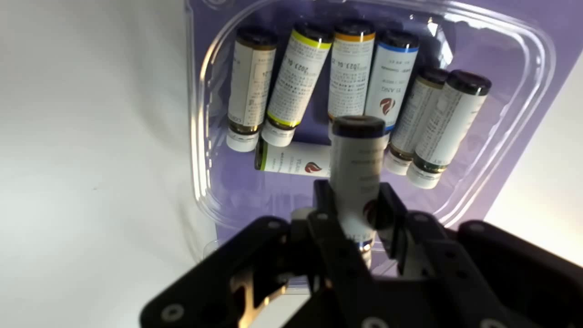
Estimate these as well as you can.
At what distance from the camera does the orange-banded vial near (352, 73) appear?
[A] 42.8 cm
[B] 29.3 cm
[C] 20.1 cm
C
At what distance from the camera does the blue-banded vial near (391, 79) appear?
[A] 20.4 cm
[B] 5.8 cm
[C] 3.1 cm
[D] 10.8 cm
A
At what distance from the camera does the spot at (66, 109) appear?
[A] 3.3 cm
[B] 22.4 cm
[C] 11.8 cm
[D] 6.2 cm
B
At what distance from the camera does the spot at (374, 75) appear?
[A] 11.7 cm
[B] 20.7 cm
B
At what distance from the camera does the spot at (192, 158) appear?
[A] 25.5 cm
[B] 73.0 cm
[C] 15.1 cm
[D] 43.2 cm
A
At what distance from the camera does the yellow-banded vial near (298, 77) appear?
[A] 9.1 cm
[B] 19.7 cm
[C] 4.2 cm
B
